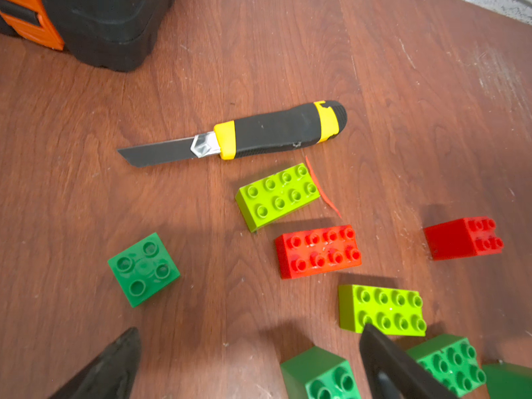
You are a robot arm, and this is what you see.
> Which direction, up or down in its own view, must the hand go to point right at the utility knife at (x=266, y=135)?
Up.
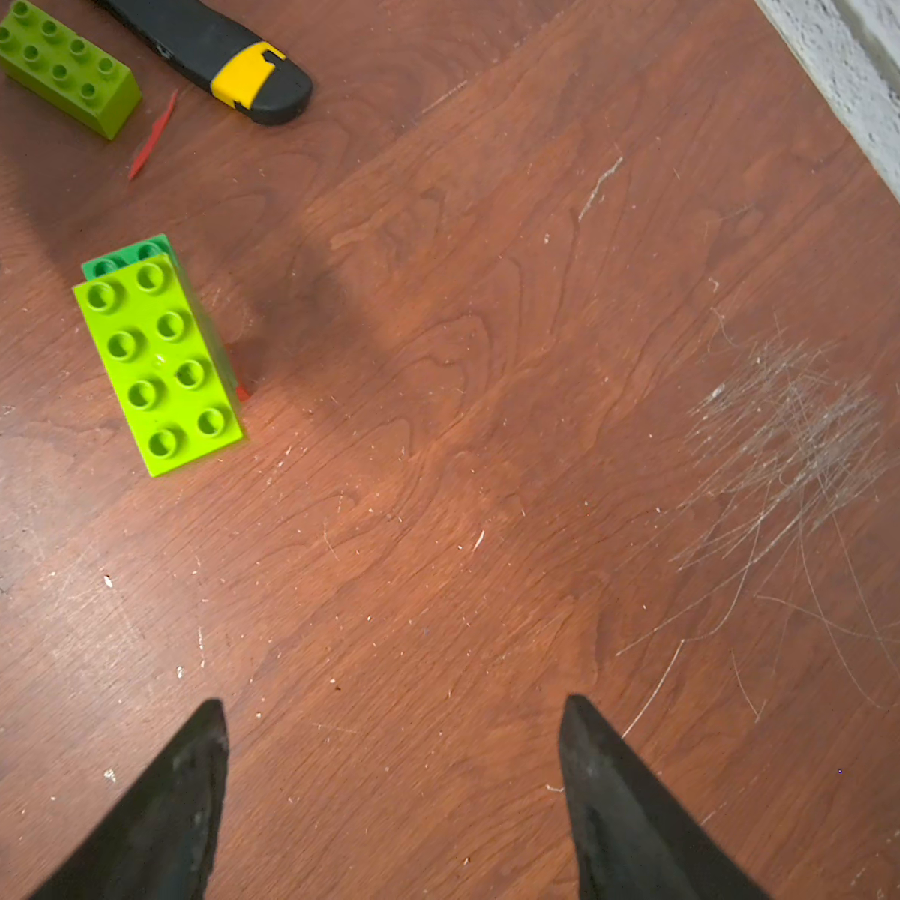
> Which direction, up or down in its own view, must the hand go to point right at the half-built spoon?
Up.
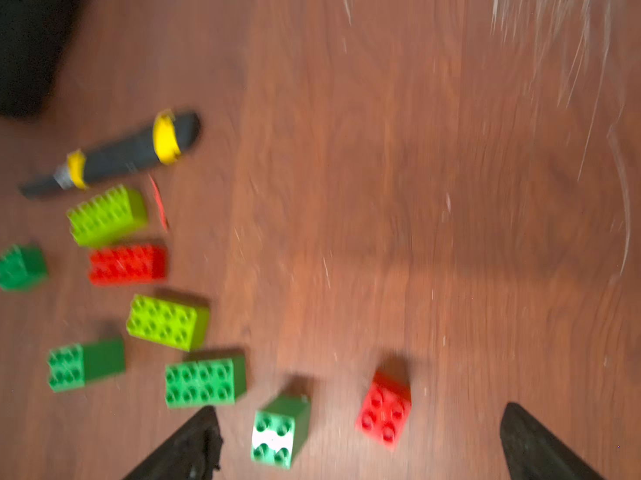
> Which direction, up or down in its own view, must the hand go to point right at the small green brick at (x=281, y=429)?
Down.
